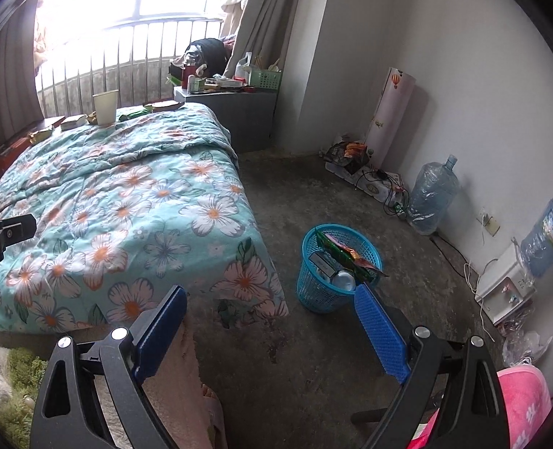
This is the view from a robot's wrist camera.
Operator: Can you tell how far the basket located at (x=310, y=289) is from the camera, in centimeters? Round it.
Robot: 64 cm.
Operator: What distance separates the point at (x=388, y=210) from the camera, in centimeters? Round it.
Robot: 125 cm.
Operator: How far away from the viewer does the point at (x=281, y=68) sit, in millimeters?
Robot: 1235 mm.
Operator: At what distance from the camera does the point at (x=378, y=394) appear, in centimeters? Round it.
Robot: 51 cm.
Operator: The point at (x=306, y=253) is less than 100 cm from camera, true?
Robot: Yes.
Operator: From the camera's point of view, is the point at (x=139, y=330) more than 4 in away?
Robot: No.
